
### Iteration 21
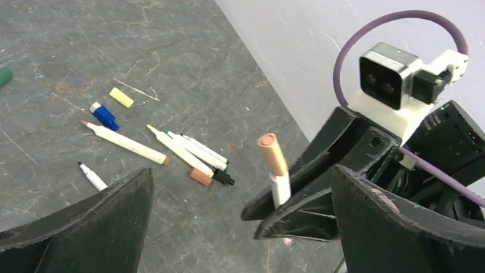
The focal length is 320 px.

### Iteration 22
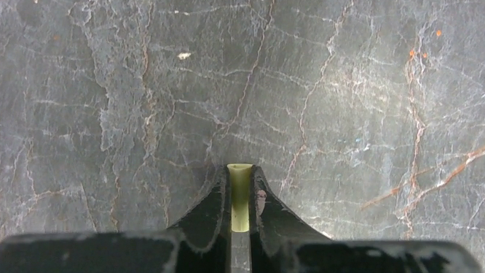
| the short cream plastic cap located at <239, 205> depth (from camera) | 14 cm. |
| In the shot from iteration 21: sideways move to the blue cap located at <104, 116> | 16 cm to the left. |
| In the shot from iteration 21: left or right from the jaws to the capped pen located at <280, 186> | Right. |
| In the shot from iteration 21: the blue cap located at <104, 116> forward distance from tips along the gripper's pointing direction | 17 cm. |
